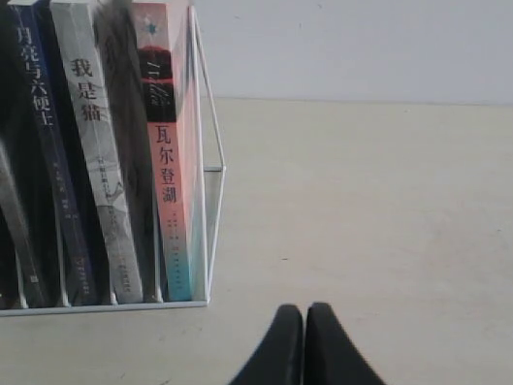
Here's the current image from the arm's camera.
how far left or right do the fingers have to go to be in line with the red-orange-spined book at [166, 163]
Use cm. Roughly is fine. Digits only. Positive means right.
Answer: -8
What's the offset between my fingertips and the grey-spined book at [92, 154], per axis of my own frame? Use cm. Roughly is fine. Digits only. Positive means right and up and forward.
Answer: -12, 1, 17
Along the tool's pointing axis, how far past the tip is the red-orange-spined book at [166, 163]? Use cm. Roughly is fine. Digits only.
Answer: 18
